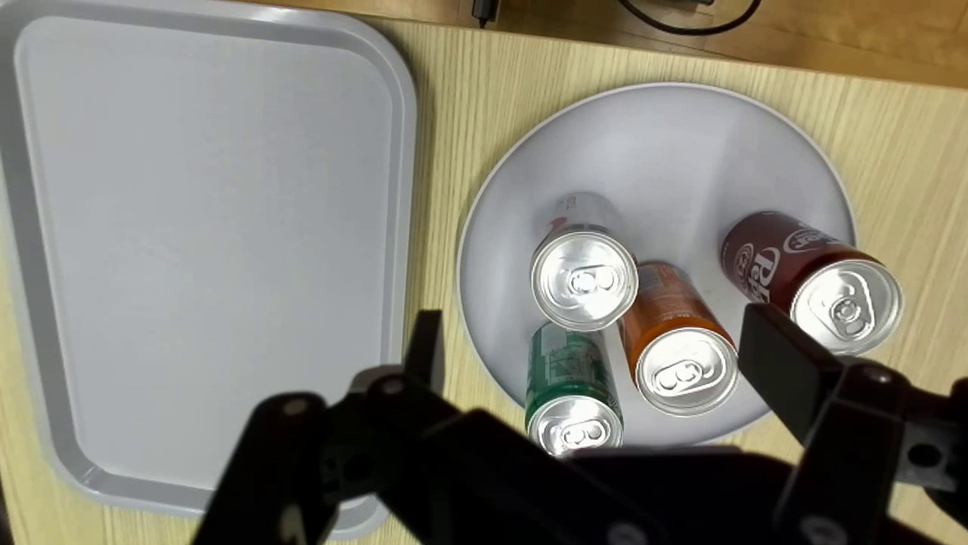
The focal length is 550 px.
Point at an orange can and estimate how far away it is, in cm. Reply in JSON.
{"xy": [669, 310], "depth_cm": 31.0}
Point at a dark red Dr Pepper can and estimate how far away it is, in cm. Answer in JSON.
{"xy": [771, 266], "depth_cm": 30.6}
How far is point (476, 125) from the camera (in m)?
0.369
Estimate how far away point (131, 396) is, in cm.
46.2
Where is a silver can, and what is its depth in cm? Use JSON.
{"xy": [583, 280], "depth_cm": 28.6}
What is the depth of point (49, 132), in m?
0.394
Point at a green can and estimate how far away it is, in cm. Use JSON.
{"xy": [570, 363], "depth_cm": 33.8}
